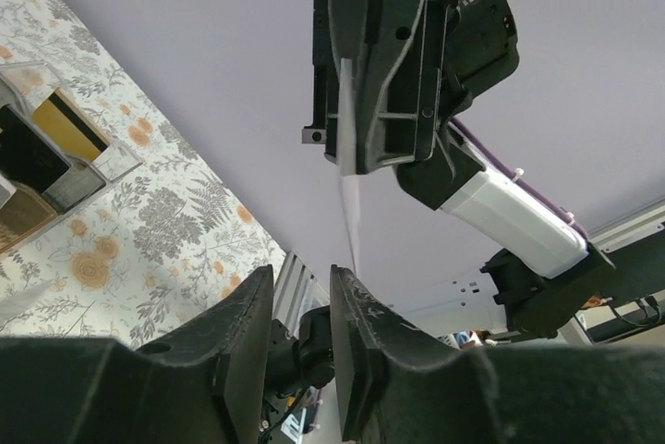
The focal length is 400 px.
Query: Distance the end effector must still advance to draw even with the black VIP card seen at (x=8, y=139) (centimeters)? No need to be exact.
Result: Around 25 cm forward.
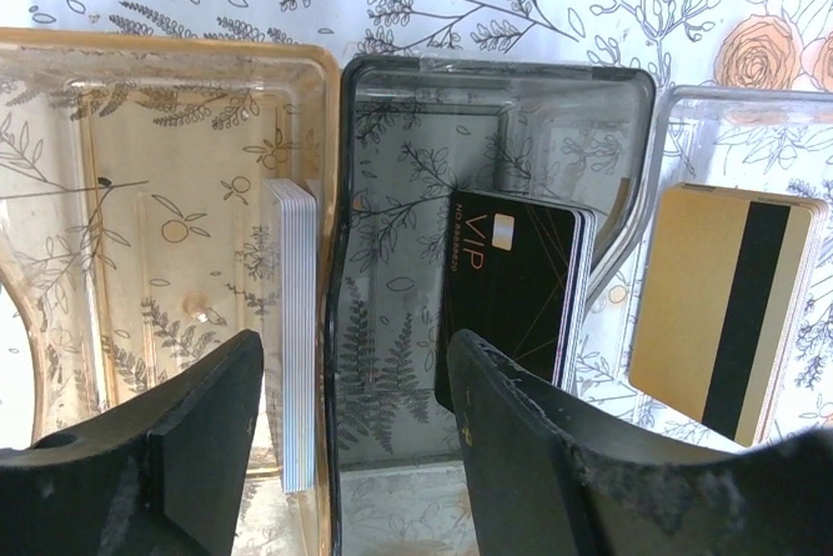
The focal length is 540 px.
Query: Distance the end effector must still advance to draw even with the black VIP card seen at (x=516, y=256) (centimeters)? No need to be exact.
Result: Around 3 cm forward.
